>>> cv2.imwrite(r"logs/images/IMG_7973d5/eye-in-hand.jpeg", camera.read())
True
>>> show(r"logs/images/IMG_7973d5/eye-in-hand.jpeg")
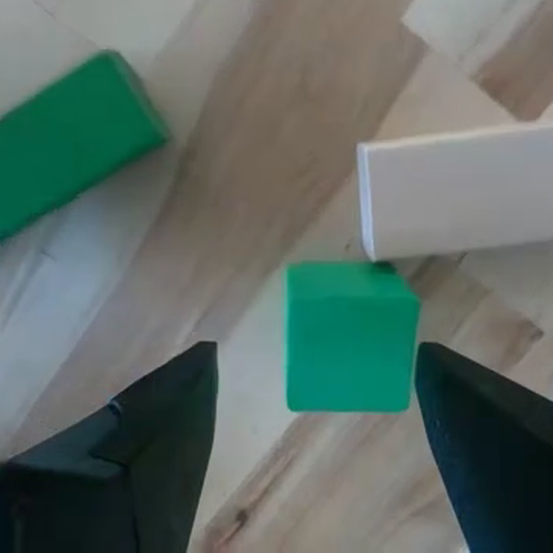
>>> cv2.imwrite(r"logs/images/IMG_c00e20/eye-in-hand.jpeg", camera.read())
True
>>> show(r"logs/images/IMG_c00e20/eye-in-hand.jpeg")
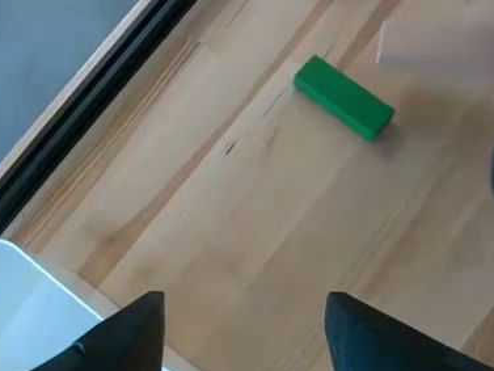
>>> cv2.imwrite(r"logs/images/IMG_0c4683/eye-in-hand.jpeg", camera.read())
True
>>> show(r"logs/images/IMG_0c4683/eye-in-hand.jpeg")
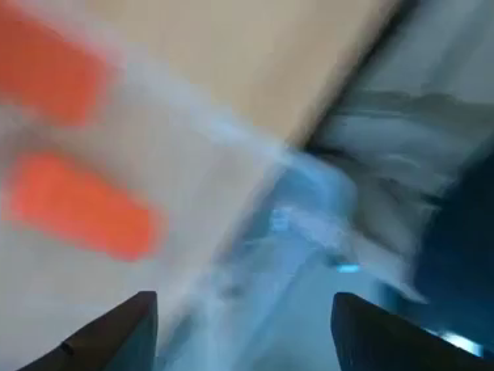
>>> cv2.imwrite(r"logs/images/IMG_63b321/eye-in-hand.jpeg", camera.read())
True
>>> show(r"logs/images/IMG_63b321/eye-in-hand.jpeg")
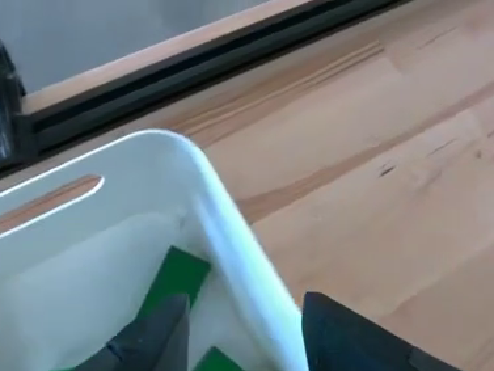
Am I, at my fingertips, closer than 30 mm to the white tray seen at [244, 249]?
No
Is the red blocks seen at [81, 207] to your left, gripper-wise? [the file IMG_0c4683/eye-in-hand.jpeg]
Yes
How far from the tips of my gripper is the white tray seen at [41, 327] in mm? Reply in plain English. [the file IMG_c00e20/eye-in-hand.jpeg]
The gap between the jaw tips and the white tray seen at [41, 327] is about 260 mm.
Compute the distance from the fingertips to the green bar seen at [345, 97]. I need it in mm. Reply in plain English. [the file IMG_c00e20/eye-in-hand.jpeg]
The gap between the jaw tips and the green bar seen at [345, 97] is about 250 mm.
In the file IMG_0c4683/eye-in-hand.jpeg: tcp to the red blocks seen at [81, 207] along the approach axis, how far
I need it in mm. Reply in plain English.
The forward offset of the red blocks seen at [81, 207] from the gripper's fingertips along the tool axis is 98 mm.
